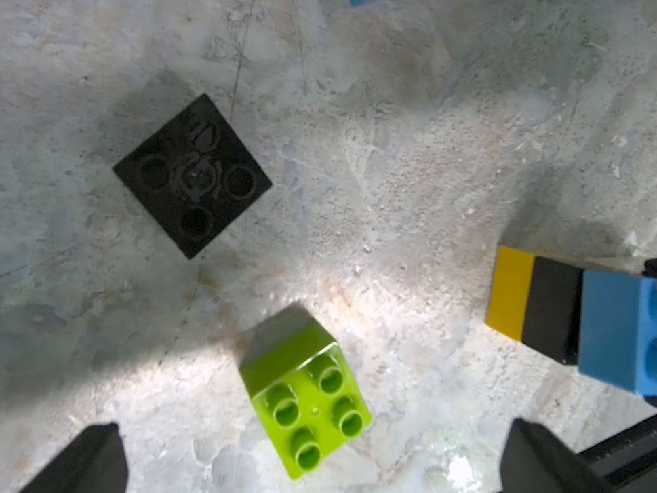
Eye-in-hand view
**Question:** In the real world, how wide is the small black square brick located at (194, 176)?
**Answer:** 31 millimeters

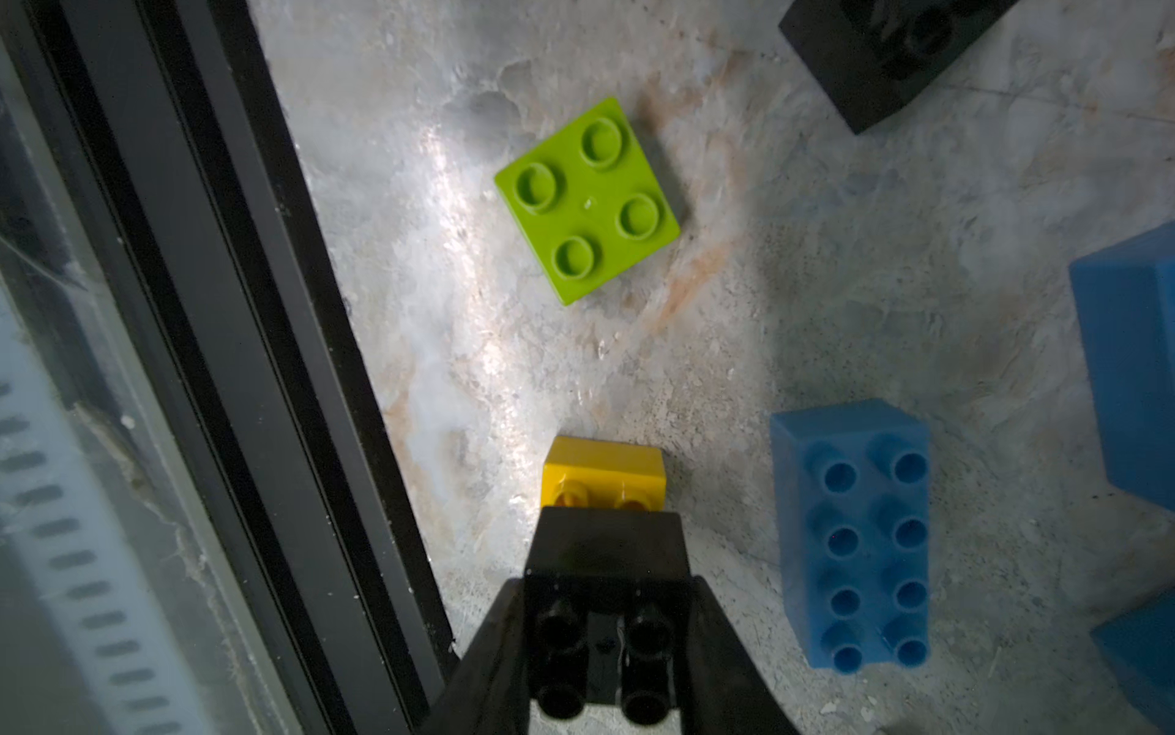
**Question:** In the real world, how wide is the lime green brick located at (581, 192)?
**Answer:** 30 millimeters

